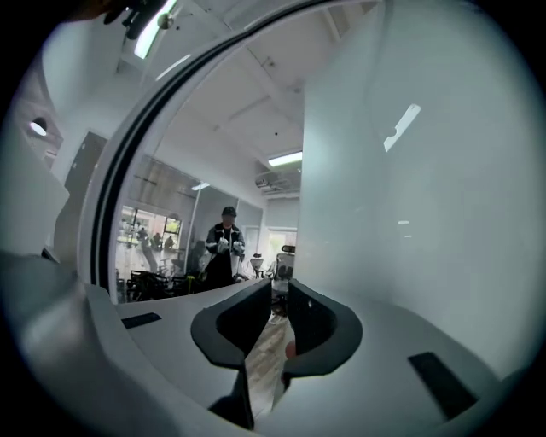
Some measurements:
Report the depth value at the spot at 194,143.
232.2 cm.
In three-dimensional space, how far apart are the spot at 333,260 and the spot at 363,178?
18.1 cm.
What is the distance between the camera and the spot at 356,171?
24.9 cm.
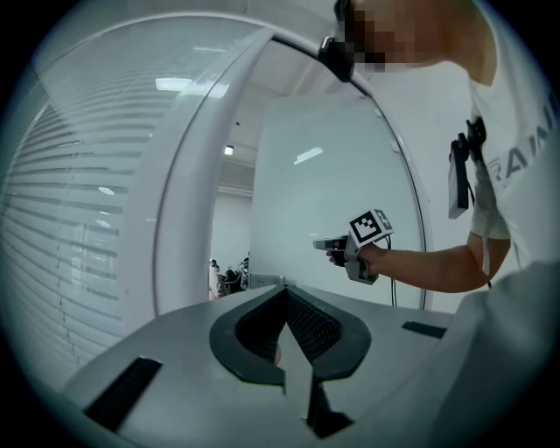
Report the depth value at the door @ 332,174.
70.4 cm.
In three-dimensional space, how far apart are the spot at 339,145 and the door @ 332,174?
21.9 cm.
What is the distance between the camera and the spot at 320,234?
60.6 cm.
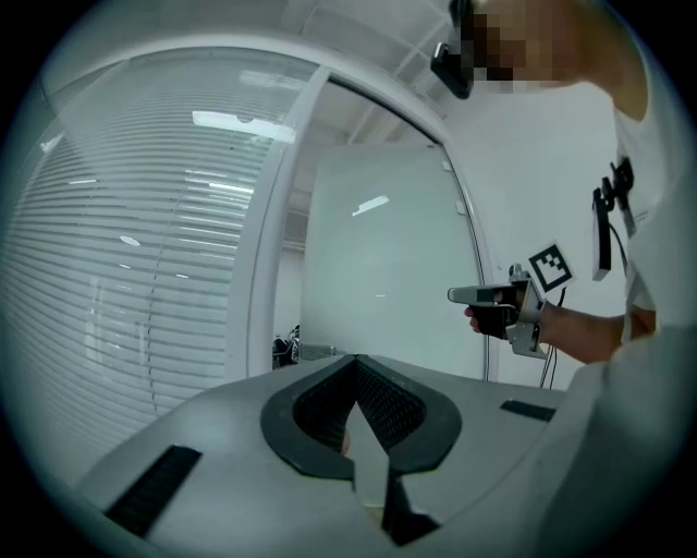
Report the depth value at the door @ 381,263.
81.2 cm.
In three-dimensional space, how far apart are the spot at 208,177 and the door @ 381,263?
84.2 cm.
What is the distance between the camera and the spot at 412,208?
85.6 cm.
